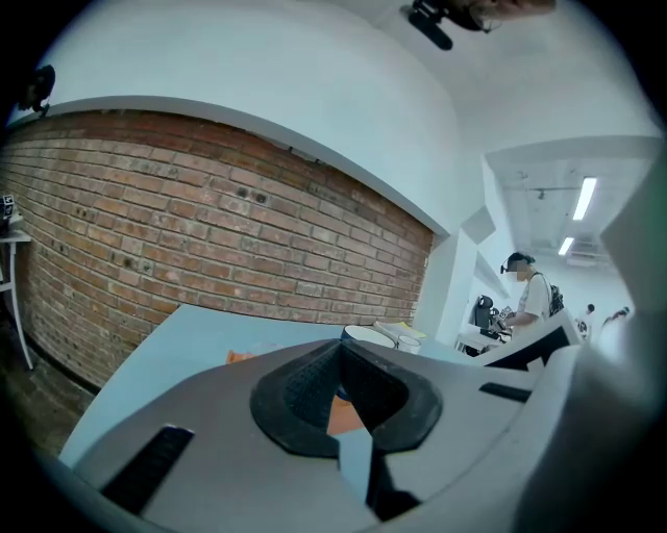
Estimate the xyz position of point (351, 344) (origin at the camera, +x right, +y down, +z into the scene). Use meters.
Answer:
(0.010, 0.054, 0.100)

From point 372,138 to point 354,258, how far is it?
529 millimetres

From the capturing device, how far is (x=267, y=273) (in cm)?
55.4

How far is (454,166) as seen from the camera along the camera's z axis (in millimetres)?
857

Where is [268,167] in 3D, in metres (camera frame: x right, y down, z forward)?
(-0.255, -0.368, 0.508)

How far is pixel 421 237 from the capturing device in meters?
0.938

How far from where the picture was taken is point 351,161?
0.519m

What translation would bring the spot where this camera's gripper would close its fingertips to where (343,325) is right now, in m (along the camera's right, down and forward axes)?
(0.025, 0.238, 0.619)

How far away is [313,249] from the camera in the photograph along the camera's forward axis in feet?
2.053

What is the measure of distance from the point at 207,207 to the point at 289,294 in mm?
435

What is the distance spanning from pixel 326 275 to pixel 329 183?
1.289ft

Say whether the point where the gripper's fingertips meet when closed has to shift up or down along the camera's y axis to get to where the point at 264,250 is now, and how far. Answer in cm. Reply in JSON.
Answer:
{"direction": "up", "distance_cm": 10.7}

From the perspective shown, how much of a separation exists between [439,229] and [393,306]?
55.6cm

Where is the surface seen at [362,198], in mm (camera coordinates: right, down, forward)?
(121, -315, 705)

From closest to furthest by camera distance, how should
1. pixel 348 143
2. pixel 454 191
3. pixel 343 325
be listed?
pixel 348 143 → pixel 343 325 → pixel 454 191

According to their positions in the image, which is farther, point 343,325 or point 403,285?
point 403,285

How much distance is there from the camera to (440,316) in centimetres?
83.0

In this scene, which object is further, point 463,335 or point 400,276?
point 463,335

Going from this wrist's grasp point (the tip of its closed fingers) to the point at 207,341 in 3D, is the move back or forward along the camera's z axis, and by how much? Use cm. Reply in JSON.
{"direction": "forward", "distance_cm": 19.9}

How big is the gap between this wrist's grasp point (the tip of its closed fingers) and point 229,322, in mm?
504

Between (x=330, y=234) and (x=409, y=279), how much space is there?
1.908ft

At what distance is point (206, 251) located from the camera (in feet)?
1.473

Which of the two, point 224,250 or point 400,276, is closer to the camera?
point 224,250

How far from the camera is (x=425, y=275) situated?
986 mm

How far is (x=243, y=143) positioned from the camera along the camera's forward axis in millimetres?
449

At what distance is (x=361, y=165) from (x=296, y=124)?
270mm

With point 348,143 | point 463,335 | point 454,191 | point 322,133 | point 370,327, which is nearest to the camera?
point 322,133
